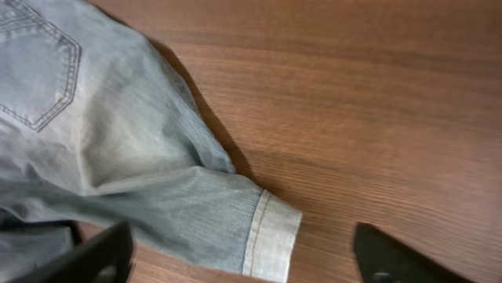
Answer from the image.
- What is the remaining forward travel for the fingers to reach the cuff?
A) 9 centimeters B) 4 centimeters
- A
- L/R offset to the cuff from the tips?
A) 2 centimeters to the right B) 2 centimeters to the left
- A
